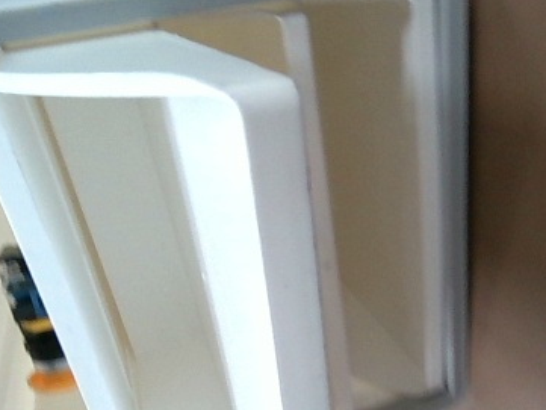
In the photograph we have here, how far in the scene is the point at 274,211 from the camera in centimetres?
12.0

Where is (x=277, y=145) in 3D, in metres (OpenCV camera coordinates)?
(0.001, -0.011, 0.118)

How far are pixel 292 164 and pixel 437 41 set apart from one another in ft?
0.683

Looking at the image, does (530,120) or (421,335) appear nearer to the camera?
(530,120)

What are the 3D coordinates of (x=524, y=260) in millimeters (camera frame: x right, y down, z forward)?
(129, 28, 287)

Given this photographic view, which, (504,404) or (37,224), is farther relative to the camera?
(504,404)

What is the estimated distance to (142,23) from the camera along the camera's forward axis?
0.803ft

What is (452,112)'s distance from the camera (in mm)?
308

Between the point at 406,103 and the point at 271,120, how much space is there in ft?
0.703

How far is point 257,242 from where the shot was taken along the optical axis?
0.398 feet

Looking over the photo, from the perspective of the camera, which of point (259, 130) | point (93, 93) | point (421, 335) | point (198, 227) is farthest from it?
point (421, 335)

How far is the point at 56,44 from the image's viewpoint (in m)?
0.233

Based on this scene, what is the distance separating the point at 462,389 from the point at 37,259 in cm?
26.5

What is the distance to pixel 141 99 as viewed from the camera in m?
0.327

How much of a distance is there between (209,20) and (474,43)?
0.132 metres

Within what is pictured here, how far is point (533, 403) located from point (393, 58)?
203 mm

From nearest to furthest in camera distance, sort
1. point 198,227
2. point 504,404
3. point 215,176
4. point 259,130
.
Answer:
point 259,130 → point 215,176 → point 198,227 → point 504,404

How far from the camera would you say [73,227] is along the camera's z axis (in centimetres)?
28.7

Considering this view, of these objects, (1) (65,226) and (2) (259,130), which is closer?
(2) (259,130)

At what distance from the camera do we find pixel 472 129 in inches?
12.20

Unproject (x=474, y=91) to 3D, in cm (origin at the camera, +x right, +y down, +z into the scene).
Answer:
(10.5, -5.9, 30.2)

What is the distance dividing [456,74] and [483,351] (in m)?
0.166

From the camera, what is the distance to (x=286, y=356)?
128 millimetres
